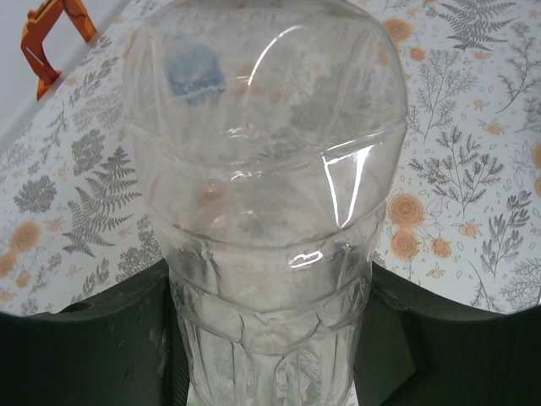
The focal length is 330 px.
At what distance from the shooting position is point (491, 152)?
15.51 inches

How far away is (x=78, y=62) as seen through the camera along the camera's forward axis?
1.808 feet

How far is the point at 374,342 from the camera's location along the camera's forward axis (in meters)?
0.091

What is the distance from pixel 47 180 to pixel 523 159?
617 mm

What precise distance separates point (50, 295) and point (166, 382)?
0.390m

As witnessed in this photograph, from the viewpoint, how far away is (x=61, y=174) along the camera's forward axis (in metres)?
0.464

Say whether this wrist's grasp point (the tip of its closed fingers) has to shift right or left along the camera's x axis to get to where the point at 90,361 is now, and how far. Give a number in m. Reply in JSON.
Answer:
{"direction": "left", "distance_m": 0.033}

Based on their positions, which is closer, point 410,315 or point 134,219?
point 410,315

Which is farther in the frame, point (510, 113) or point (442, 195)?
point (510, 113)

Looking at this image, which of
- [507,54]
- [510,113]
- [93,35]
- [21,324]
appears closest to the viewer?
[21,324]

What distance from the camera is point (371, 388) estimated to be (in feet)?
0.302

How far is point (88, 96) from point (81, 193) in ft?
0.555

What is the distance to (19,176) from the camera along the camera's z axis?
0.473 m

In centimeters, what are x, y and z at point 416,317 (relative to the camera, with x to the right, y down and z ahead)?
(2.9, 2.2, 6.3)

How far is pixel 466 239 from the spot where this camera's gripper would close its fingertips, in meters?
0.304

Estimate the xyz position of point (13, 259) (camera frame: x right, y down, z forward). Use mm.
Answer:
(-330, 72, 425)

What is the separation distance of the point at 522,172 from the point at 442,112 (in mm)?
117

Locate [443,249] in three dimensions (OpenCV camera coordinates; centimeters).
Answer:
(19.3, 5.1, 36.0)

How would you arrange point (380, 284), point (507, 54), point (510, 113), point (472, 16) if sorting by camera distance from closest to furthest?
1. point (380, 284)
2. point (510, 113)
3. point (507, 54)
4. point (472, 16)

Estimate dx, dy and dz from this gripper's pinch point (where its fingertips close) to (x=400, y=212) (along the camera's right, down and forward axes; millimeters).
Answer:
(152, -8, 232)

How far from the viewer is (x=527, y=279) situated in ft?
1.112

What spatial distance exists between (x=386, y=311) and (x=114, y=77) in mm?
566

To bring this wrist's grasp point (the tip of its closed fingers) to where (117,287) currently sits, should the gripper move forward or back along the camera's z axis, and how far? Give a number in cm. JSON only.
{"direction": "back", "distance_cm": 5.7}

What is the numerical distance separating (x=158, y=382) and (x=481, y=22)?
0.591 meters

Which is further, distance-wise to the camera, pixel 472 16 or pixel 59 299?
pixel 472 16

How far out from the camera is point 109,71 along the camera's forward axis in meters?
0.527

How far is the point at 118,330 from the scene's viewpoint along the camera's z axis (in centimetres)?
6.8
